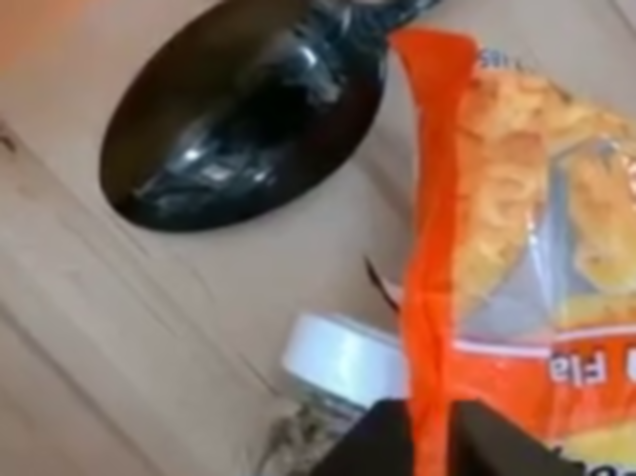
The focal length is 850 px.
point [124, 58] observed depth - 18.8cm
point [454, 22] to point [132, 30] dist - 7.2cm
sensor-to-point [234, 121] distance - 18.0cm
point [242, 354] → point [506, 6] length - 10.1cm
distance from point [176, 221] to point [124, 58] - 3.7cm
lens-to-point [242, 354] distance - 19.0cm
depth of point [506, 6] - 20.0cm
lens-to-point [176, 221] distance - 18.5cm
